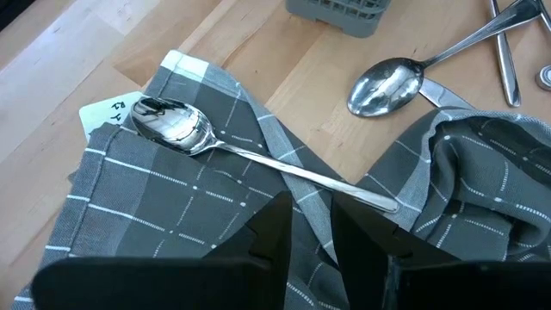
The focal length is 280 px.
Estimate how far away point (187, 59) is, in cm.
23.3
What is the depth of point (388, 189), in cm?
18.9
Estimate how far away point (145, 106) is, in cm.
20.0
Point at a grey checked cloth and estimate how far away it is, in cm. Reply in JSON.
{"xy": [159, 202], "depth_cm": 17.6}
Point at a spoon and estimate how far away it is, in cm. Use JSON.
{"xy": [169, 120], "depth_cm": 19.8}
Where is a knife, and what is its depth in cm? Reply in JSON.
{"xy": [439, 95], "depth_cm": 22.1}
